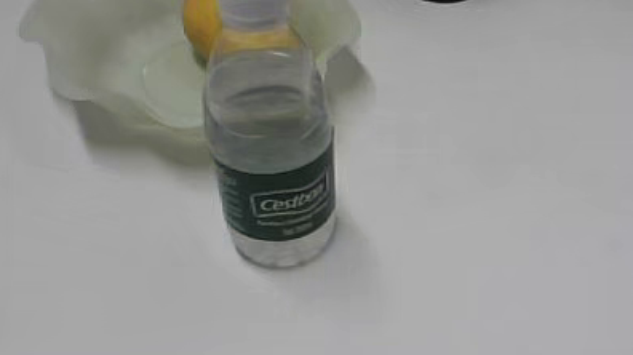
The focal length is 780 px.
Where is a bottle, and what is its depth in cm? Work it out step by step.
Location: (264, 111)
Edge pixels: (204, 126), (323, 100)
Apparent size = √((323 - 204)² + (126 - 100)²) = 122 px
Real size ≈ 5.8 cm
Distance = focal length × real size / apparent size = 780 × 5.8 / 122 = 37.1 cm
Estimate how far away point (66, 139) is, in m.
0.504
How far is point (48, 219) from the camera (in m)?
0.458
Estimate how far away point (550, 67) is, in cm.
58.6
